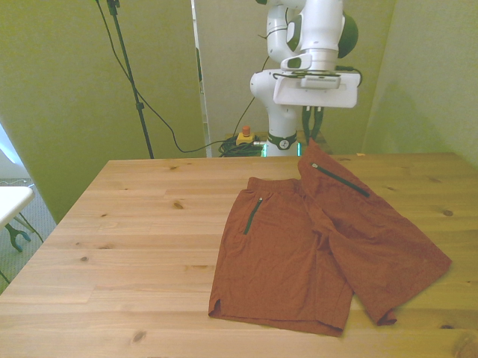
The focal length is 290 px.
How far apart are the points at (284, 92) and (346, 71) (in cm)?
14.9
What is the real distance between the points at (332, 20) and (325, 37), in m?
0.037
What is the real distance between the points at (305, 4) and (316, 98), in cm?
20.1
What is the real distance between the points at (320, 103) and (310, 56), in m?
0.110
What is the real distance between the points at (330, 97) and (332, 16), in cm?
17.1
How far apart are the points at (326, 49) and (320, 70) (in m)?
0.047
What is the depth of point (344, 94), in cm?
68.8
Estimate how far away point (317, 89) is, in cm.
69.2
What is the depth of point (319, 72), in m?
0.673
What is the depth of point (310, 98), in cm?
69.8
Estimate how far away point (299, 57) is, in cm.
65.9
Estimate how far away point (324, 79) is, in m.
0.684
